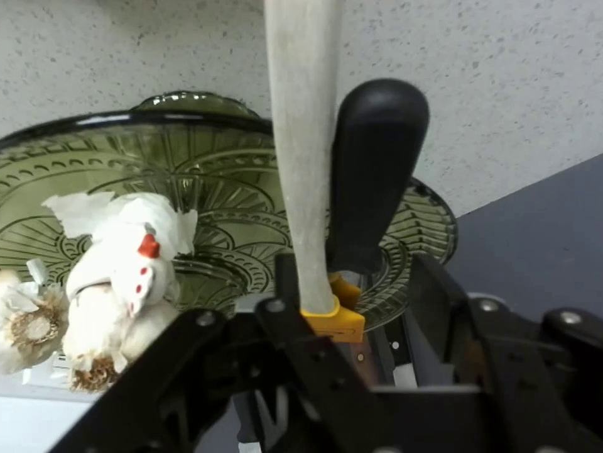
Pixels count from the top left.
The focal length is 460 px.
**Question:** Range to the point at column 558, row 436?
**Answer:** Approx. 3.0 inches.

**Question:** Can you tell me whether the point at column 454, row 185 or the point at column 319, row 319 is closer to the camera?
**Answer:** The point at column 319, row 319.

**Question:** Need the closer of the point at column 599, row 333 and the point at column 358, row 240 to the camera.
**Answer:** The point at column 599, row 333.

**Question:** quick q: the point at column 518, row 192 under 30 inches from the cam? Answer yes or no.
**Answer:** Yes.

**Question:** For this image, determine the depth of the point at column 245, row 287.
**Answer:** Approx. 11.3 inches.

